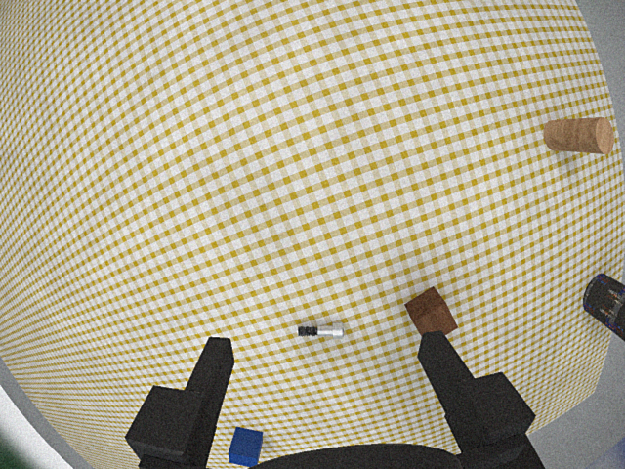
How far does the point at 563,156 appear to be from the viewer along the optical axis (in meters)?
0.196

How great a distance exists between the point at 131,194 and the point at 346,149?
0.195 meters

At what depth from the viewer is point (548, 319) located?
243 millimetres

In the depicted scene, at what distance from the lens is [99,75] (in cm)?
19.5

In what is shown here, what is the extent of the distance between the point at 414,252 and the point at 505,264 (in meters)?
0.098

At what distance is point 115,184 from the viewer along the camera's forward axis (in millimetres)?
224

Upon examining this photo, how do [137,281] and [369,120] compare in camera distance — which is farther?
[137,281]

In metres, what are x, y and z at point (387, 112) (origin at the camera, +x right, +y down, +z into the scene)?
(0.057, -0.093, 0.200)

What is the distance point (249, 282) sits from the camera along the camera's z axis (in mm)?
243

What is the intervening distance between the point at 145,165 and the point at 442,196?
0.255 meters

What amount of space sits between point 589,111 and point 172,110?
40.9 cm

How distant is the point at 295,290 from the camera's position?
0.795ft

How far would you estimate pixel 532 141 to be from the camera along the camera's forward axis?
0.196m

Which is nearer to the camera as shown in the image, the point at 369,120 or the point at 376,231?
the point at 369,120

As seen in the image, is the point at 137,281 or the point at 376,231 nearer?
the point at 376,231

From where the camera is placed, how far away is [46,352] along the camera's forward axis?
0.998ft

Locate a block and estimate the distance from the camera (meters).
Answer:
(431,313), 0.209 meters

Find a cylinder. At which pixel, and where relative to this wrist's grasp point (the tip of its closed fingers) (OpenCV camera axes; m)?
(580, 135), offset (0.203, -0.133, 0.018)

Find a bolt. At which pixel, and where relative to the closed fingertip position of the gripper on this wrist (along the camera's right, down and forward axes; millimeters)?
(323, 331), offset (2, 29, 111)

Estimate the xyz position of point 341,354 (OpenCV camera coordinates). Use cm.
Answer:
(2.8, 11.5, 25.9)
